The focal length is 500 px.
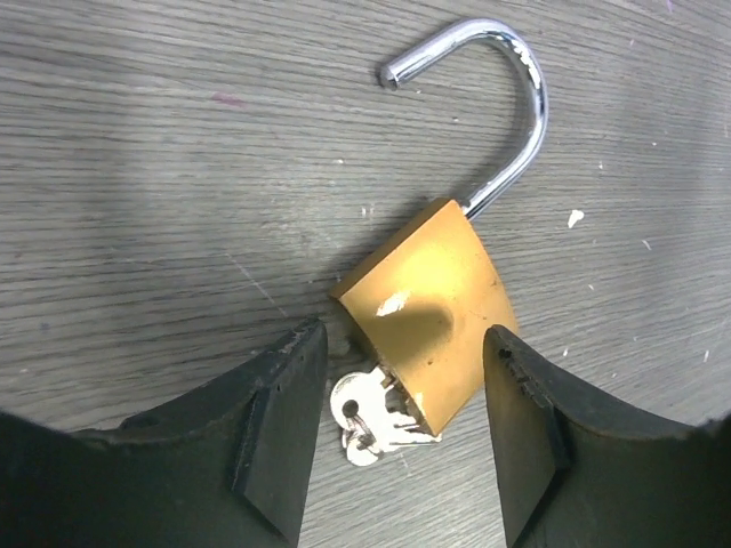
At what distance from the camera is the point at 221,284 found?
13.6 centimetres

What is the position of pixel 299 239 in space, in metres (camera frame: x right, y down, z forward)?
(-0.019, -0.010, 0.145)

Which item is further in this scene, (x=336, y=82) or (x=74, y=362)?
(x=336, y=82)

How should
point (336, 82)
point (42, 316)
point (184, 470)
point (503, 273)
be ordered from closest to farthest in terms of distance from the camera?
point (184, 470), point (42, 316), point (336, 82), point (503, 273)

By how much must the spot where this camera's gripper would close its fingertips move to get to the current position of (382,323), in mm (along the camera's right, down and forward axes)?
(-6, -4, -3)

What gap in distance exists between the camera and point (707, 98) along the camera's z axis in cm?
25.5

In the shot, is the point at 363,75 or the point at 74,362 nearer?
the point at 74,362

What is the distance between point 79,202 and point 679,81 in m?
0.267

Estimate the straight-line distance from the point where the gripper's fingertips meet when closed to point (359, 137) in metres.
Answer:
0.061

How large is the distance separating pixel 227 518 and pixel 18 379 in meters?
0.073

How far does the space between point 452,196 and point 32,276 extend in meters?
0.122

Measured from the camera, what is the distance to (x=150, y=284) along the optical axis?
127 millimetres

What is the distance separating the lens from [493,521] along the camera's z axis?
0.712ft

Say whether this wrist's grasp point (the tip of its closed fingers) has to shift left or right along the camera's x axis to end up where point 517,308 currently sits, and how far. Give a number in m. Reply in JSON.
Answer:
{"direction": "right", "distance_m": 0.052}

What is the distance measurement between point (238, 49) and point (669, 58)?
0.702 feet

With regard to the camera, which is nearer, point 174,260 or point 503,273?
point 174,260

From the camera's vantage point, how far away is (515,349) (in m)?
0.116

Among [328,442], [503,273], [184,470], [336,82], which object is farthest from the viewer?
[503,273]

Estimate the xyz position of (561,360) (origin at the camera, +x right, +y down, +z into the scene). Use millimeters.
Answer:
(92, 40, 223)

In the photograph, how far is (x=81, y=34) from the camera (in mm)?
111

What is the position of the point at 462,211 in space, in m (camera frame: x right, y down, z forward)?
(0.031, -0.020, 0.157)

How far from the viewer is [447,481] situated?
0.643ft

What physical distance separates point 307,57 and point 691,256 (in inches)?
10.06

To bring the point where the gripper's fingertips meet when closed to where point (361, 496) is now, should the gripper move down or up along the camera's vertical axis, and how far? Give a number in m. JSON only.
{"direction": "down", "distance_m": 0.060}

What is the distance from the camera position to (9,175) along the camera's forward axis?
10.9 cm

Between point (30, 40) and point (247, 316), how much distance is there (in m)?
0.077

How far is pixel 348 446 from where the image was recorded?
0.546 feet
